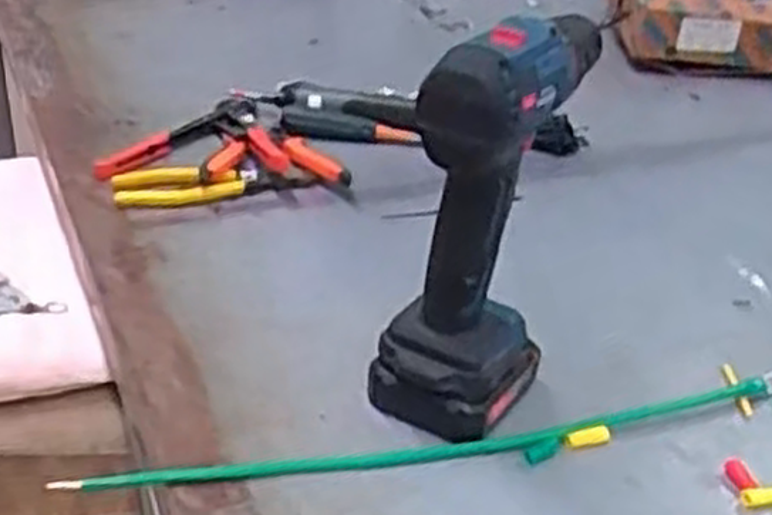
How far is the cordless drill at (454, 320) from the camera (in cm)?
60.0
